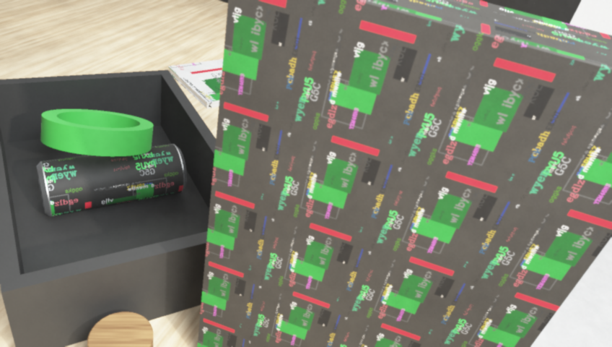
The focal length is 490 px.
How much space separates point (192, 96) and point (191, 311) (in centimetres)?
38.7

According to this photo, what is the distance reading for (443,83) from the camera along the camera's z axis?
0.217 metres

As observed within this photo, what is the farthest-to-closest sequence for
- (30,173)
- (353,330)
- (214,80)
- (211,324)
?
(214,80) → (30,173) → (211,324) → (353,330)

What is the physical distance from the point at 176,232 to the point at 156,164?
71 mm

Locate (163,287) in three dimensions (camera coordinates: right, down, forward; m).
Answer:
(-0.113, 0.090, 0.388)

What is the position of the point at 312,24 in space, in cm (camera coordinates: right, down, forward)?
(0.3, -6.7, 22.0)

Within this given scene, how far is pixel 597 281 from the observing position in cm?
190.1

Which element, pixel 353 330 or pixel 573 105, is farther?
pixel 353 330

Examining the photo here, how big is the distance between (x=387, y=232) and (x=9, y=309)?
0.837ft

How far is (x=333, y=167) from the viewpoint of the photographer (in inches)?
10.10

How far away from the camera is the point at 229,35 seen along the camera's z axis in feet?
0.768

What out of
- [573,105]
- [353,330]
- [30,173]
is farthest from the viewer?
[30,173]

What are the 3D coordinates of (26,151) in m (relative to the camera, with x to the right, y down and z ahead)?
(-0.311, -0.025, 0.545)

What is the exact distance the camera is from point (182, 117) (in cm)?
54.9

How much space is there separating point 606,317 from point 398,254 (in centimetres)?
185.5

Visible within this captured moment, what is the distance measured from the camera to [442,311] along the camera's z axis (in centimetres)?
28.8

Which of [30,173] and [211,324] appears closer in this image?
[211,324]

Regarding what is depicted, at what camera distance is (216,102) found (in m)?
0.703

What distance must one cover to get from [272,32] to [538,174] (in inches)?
5.52

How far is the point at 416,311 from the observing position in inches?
11.56

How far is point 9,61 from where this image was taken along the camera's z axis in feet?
2.316

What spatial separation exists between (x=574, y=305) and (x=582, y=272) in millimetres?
1787
